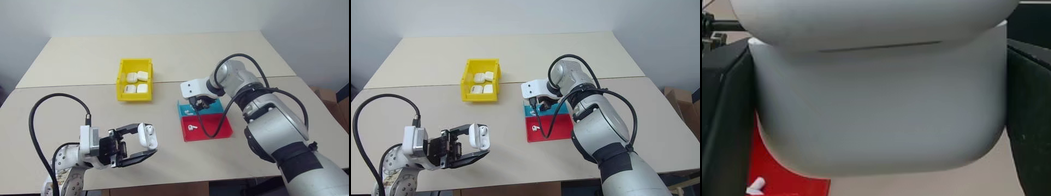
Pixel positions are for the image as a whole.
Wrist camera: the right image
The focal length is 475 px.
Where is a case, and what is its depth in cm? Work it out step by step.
Location: (879, 51)
Edge pixels: (752, 58), (1005, 36)
Span in pixels = sqrt((1005 - 752)^2 + (58 - 36)^2) = 254 px
Actual span: about 4.8 cm
Depth = focal length * actual span / span in pixels = 475 * 4.8 / 254 = 9.0 cm
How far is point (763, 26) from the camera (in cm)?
8.0
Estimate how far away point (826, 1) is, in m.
0.077
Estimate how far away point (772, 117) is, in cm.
9.4
